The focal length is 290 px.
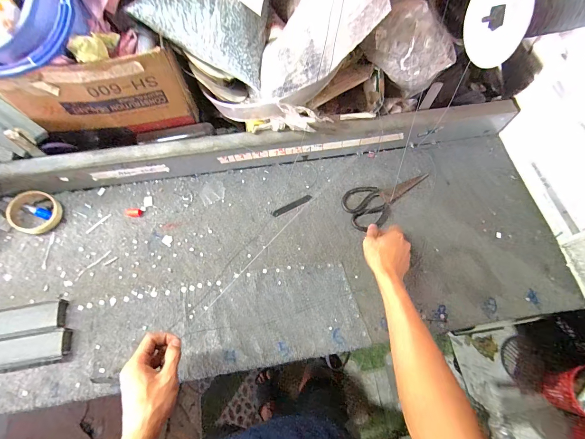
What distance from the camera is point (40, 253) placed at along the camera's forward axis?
607 millimetres

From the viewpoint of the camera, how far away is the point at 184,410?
137.1 cm

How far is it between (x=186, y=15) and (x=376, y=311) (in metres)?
0.626

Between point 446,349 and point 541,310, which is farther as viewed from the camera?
point 446,349

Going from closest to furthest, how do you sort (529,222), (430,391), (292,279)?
(430,391) < (292,279) < (529,222)

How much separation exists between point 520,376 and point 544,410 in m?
0.154

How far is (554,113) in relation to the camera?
0.610 meters

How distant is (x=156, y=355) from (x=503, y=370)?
172.9 cm

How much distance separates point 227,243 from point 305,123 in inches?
11.79

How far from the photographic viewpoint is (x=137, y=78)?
52.9 centimetres

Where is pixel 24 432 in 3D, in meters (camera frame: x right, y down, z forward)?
(-1.256, 0.999, 1.342)

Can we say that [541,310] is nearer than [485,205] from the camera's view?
Yes

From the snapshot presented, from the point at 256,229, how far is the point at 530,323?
1716 millimetres

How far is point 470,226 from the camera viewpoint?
0.637m

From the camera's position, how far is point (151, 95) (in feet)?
1.891

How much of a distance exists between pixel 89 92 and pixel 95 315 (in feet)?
1.386

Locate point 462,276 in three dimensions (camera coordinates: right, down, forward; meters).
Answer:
(0.347, 0.117, 0.585)

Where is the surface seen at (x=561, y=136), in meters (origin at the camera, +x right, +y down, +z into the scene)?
(0.567, -0.176, 0.602)

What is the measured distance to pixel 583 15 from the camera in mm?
446

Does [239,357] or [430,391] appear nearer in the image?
[430,391]

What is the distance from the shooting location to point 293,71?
1.690 feet

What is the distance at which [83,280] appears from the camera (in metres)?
0.583

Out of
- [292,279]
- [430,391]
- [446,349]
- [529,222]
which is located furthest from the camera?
[446,349]
